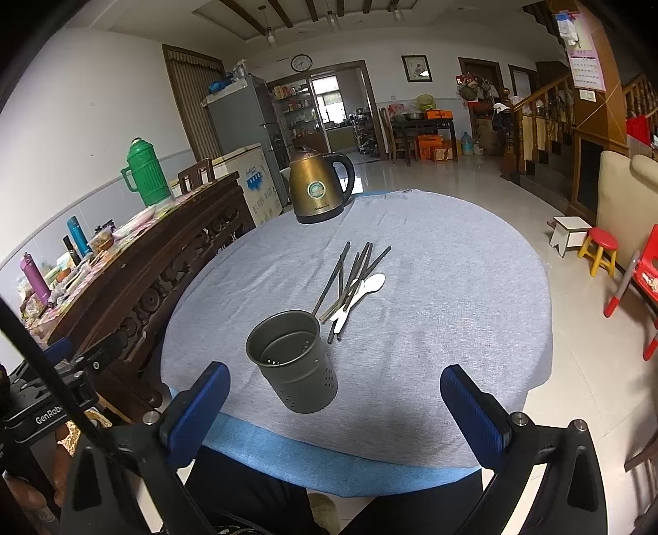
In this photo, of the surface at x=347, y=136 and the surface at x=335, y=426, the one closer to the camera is the surface at x=335, y=426.
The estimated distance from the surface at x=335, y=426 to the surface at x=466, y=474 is 15.9 cm.
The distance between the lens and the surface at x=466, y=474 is 18.2 cm.
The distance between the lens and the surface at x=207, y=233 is 77.1 cm.
